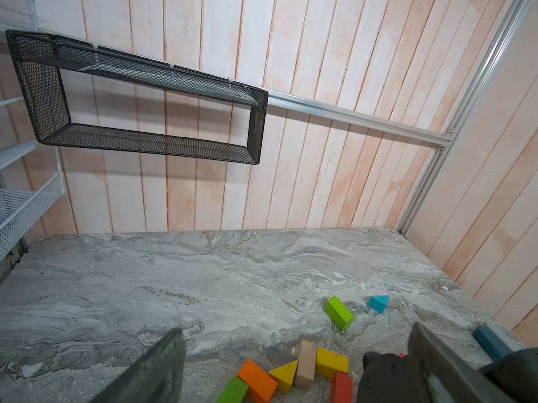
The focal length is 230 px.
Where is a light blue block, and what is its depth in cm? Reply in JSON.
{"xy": [377, 303], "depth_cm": 53.4}
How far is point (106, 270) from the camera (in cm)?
46.4
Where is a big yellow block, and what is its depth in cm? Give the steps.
Pixel: (330, 361)
Endpoints: (316, 360), (348, 370)
Apparent span = √((348 - 316)² + (370 - 360)²) = 34 px
Actual span ≈ 5.7 cm
Distance from the camera = focal length · actual span / apparent span = 230 · 5.7 / 34 = 38.6 cm
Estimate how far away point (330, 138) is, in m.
0.68
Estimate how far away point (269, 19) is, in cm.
49.2
